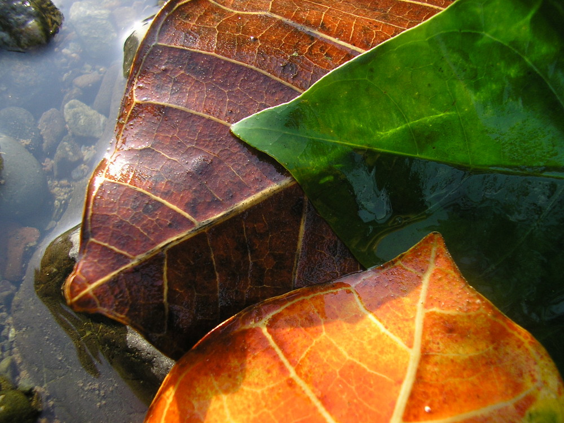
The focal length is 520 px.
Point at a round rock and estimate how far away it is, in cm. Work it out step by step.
Location: (83, 119)
Edge pixels: (65, 106), (102, 132)
Size in the image = √((102 − 65)² + (132 − 106)²) = 45 px
Physical size ≈ 2.5 cm
Distance = focal length × physical size ÷ size in the image = 520 × 2.5 ÷ 45 = 28.9 cm
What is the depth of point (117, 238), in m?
0.167
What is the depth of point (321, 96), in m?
0.177
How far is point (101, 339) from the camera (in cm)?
23.5
